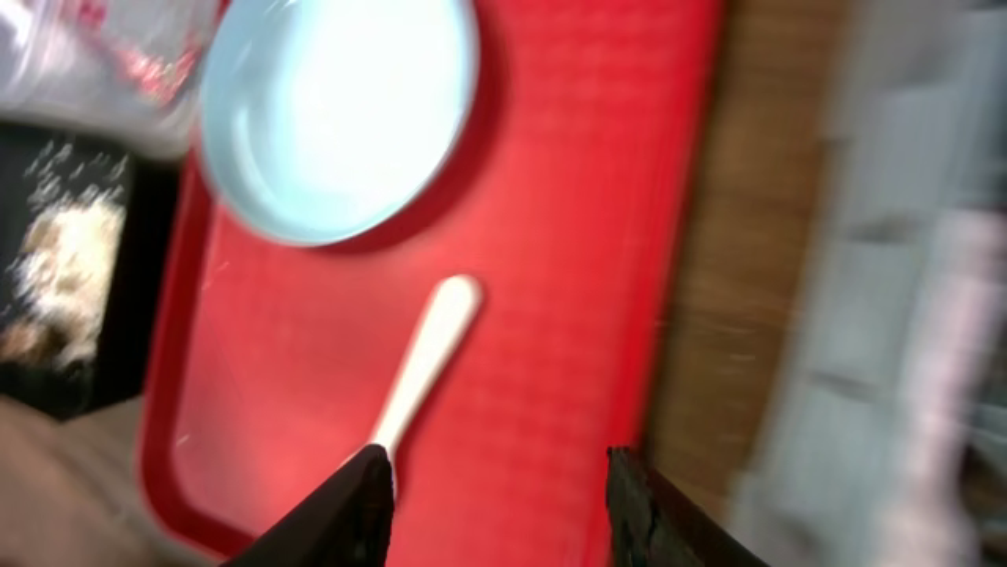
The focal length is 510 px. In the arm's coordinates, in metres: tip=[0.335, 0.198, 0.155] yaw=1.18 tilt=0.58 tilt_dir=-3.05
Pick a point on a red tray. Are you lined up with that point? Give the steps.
Red tray: at (543, 214)
Spot straight below the gripper: (597, 377)
Gap right in the image ≈ -0.026 m
Gap up in the image ≈ 0.082 m
Image right, in the arm's axes = (cos(yaw), sin(yaw)) = (cos(1.18), sin(1.18)) = (0.381, 0.925)
Image up, in the arm's axes = (-sin(yaw), cos(yaw)) = (-0.925, 0.381)
Move = gap right * image right + gap up * image up = -0.026 * (0.381, 0.925) + 0.082 * (-0.925, 0.381) = (-0.086, 0.007) m
Goal = tip + move = (0.335, 0.198) + (-0.086, 0.007) = (0.249, 0.205) m
Length of the move = sqrt((-0.086)^2 + 0.007^2) = 0.086 m
Lined up (within 0.02 m)? 0.086 >= 0.02, so no
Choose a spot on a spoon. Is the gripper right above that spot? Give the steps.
Spoon: at (457, 296)
Spot straight below the gripper: (597, 377)
Gap right in the image ≈ -0.073 m
Gap up in the image ≈ 0.040 m
Image right, in the arm's axes = (cos(yaw), sin(yaw)) = (cos(1.18), sin(1.18)) = (0.381, 0.925)
Image up, in the arm's axes = (-sin(yaw), cos(yaw)) = (-0.925, 0.381)
Move = gap right * image right + gap up * image up = -0.073 * (0.381, 0.925) + 0.040 * (-0.925, 0.381) = (-0.065, -0.052) m
Goal = tip + move = (0.335, 0.198) + (-0.065, -0.052) = (0.270, 0.146) m
Length of the move = sqrt((-0.065)^2 + (-0.052)^2) = 0.083 m
Lined up (within 0.02 m)? 0.083 >= 0.02, so no
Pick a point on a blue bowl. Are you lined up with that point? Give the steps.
Blue bowl: at (337, 95)
Spot straight below the gripper: (597, 377)
Gap right in the image ≈ -0.151 m
Gap up in the image ≈ 0.162 m
Image right, in the arm's axes = (cos(yaw), sin(yaw)) = (cos(1.18), sin(1.18)) = (0.381, 0.925)
Image up, in the arm's axes = (-sin(yaw), cos(yaw)) = (-0.925, 0.381)
Move = gap right * image right + gap up * image up = -0.151 * (0.381, 0.925) + 0.162 * (-0.925, 0.381) = (-0.207, -0.078) m
Goal = tip + move = (0.335, 0.198) + (-0.207, -0.078) = (0.128, 0.120) m
Length of the move = sqrt((-0.207)^2 + (-0.078)^2) = 0.221 m
Lined up (within 0.02 m)? 0.221 >= 0.02, so no
